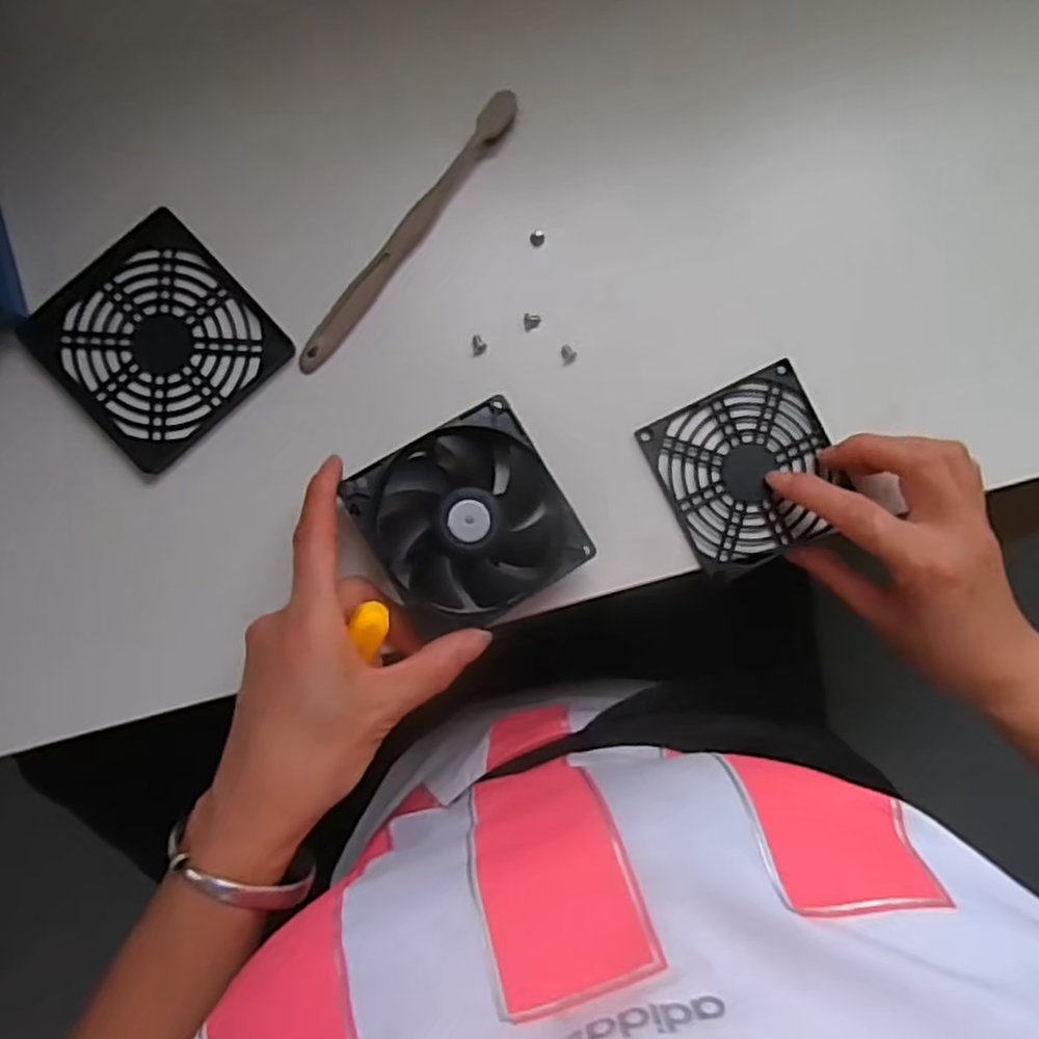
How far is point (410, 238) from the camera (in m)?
0.372
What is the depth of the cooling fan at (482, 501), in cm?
35.9
